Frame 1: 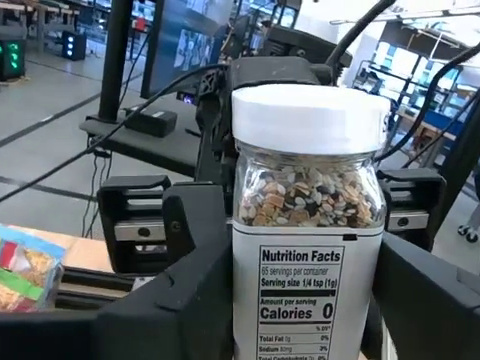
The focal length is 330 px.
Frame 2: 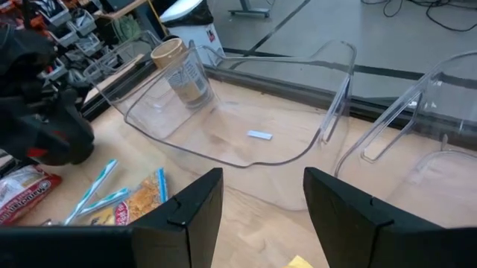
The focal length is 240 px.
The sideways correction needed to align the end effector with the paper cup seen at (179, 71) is 109 mm to the left.
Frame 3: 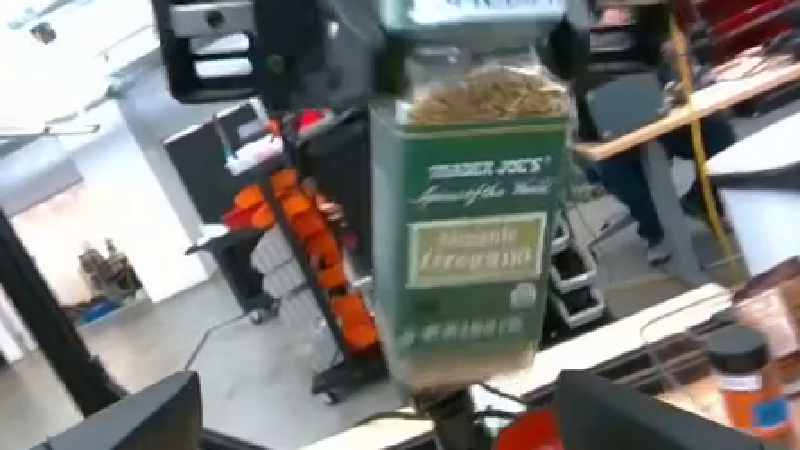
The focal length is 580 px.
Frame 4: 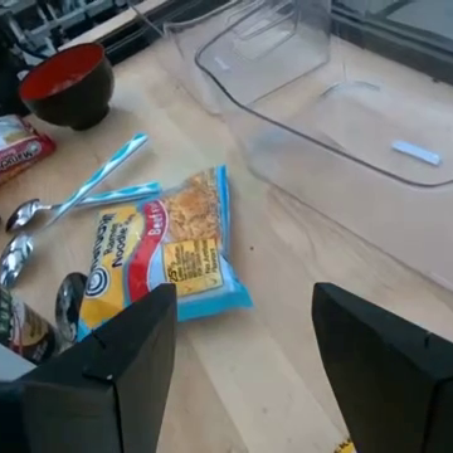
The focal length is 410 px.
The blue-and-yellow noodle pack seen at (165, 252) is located 165 mm from the end effector's fingertips.
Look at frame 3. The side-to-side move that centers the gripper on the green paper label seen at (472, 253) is 24 mm to the right.
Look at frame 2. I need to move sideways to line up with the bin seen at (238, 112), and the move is 13 mm to the left.
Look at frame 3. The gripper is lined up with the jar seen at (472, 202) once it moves 22 mm to the right and 30 mm up.
